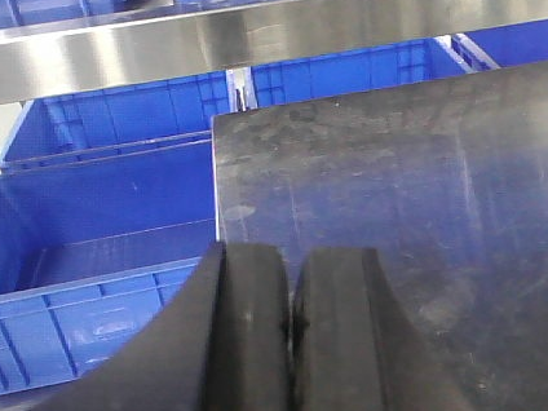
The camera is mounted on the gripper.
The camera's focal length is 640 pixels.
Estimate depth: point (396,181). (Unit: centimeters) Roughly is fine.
49 centimeters
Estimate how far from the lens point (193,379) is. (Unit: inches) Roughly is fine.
3 inches
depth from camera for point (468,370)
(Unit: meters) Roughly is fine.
0.35 meters
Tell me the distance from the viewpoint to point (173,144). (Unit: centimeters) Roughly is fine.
115 centimeters
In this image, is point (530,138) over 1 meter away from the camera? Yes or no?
no
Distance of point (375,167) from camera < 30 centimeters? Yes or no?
no
